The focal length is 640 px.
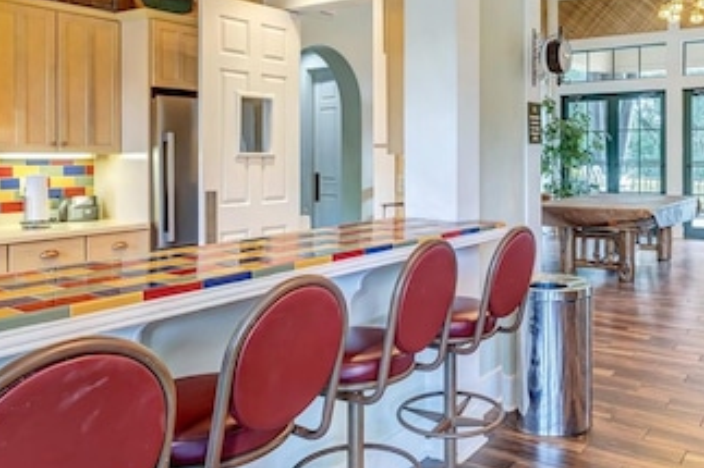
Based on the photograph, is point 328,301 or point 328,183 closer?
point 328,301

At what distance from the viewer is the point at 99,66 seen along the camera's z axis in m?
4.46

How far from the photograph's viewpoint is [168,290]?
157 cm

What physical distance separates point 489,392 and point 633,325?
2.06 m

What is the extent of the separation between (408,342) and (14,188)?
344cm

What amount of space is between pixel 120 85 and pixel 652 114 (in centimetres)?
745

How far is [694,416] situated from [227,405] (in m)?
2.59

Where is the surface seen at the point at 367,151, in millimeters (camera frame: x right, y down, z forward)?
(135, -624, 4737)

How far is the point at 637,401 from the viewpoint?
327 centimetres

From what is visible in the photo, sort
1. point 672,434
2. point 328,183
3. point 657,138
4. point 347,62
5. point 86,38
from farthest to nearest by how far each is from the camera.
point 657,138 → point 328,183 → point 347,62 → point 86,38 → point 672,434

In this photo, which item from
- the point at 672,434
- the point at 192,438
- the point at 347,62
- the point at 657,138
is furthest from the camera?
the point at 657,138

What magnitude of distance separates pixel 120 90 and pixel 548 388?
3391 mm

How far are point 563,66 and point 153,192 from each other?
279 centimetres

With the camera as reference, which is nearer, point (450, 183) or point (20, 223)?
point (450, 183)

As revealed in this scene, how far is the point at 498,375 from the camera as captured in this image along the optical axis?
319cm

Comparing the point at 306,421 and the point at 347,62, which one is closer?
the point at 306,421

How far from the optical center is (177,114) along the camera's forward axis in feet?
14.9

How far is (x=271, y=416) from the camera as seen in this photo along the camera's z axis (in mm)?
1487

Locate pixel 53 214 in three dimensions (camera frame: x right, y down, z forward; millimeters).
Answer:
(-1903, -162, 4599)

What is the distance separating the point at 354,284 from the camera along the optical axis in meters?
2.37

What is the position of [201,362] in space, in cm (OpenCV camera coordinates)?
(-41, 36, 201)

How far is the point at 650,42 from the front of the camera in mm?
8672

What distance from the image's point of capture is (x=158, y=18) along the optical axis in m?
4.44
